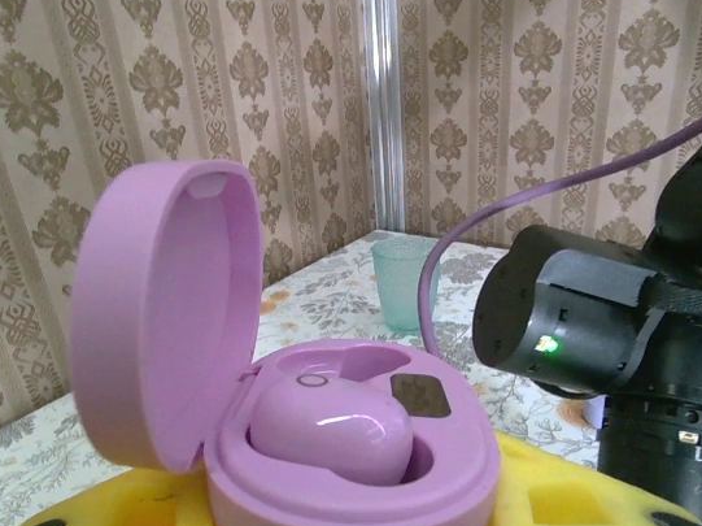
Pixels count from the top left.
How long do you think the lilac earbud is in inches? 0.8 in
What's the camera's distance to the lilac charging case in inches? 2.6 in
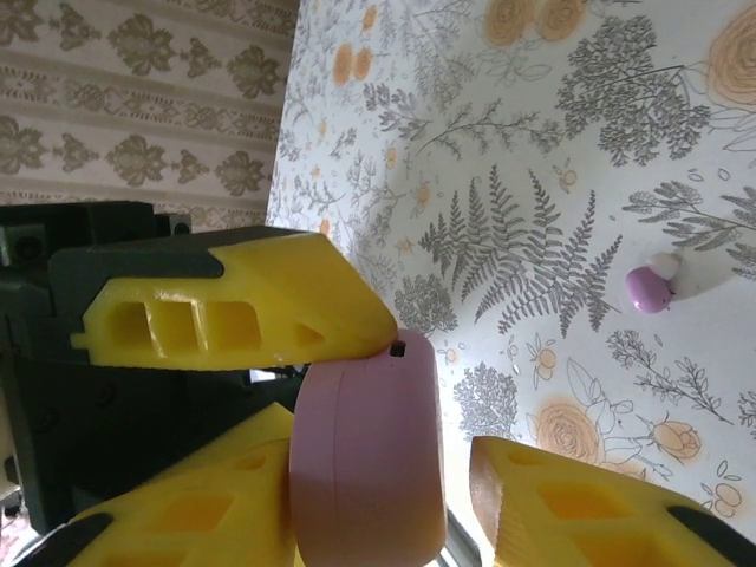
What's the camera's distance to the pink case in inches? 3.0 in
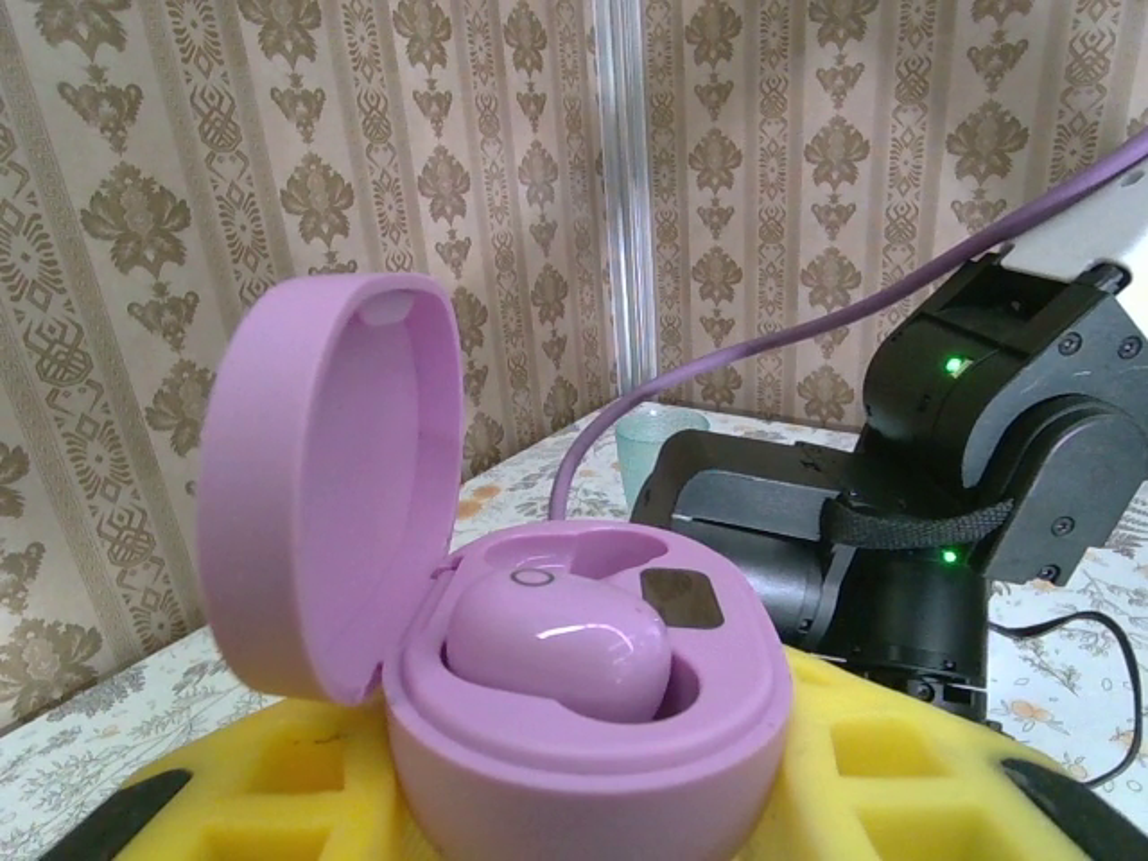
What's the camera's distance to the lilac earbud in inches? 2.4 in
